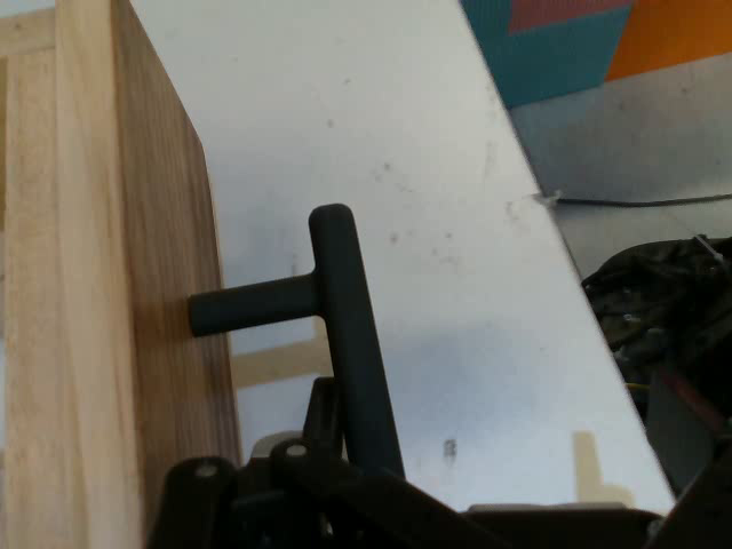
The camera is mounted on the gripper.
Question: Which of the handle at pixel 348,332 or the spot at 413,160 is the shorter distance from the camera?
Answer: the handle at pixel 348,332

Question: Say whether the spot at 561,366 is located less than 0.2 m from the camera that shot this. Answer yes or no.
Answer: no

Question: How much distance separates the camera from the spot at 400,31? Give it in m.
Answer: approx. 0.331 m

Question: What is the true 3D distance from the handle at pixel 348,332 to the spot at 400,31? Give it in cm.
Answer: approx. 19.9 cm

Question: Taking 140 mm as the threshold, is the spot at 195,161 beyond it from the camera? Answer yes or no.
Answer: yes

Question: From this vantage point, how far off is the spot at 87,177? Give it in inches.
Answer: approx. 6.3 in

